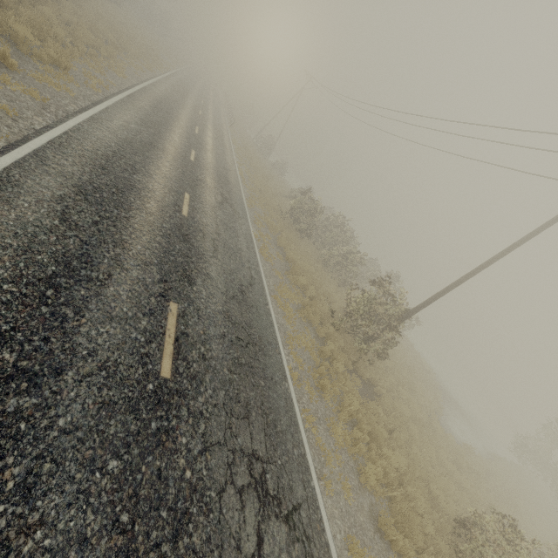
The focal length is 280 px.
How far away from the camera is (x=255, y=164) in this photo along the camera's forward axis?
26.4m

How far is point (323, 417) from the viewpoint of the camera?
25.7 ft

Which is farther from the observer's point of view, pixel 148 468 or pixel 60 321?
pixel 60 321

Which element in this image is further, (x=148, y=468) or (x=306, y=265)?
(x=306, y=265)

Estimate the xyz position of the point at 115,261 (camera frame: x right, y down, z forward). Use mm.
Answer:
(-3207, -333, 5473)

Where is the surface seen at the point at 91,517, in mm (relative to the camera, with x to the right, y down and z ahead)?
(-1936, 2469, 2889)

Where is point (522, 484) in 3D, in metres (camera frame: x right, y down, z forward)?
(19.22, 16.19, 22.00)

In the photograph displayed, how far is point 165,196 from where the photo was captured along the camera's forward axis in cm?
885

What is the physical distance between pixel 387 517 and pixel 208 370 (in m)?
5.54

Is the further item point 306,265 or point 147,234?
point 306,265

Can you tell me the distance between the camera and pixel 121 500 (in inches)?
124

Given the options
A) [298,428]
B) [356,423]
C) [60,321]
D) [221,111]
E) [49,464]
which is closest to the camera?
[49,464]

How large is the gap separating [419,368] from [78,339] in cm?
2304

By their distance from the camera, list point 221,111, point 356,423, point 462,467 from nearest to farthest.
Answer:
point 356,423
point 462,467
point 221,111

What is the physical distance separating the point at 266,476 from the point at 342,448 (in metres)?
3.49

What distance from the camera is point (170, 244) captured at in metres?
7.28

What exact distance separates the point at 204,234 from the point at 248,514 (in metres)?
7.36

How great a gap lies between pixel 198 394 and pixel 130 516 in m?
1.88

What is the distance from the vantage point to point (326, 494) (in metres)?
5.87

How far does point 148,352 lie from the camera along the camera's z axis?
467 centimetres

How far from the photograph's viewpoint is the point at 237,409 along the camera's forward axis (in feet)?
17.5

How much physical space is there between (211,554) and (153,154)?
11.3 metres

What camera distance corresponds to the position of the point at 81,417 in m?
3.39
